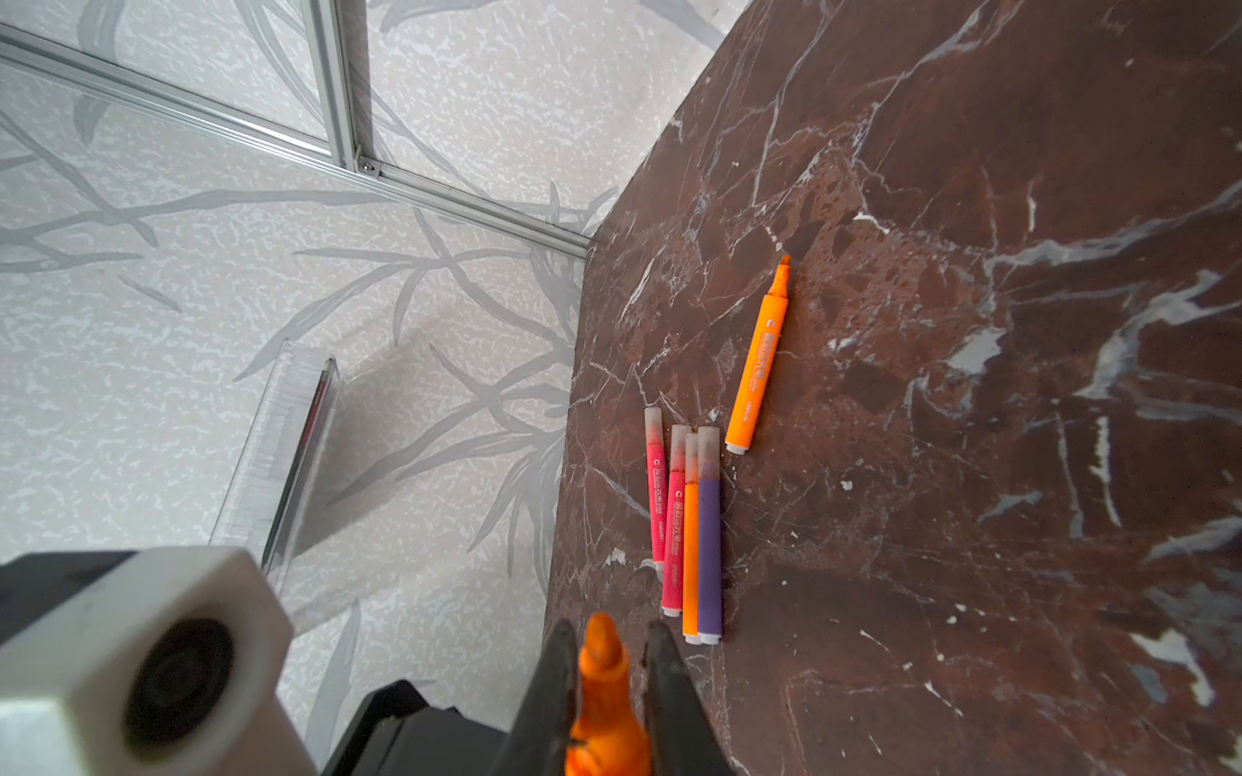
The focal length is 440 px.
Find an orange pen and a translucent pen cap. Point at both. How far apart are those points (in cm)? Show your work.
Orange pen: at (773, 308), depth ≈ 27.7 cm
Translucent pen cap: at (709, 434), depth ≈ 31.9 cm
Difference in the image plane ≈ 8.5 cm
Depth difference = 31.9 - 27.7 = 4.2 cm
Total distance = √(difference in the image plane² + depth difference²) = √(8.5² + 4.2²) = 9.5 cm
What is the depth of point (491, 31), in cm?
49.2
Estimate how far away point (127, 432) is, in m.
0.525
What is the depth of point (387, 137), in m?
0.639
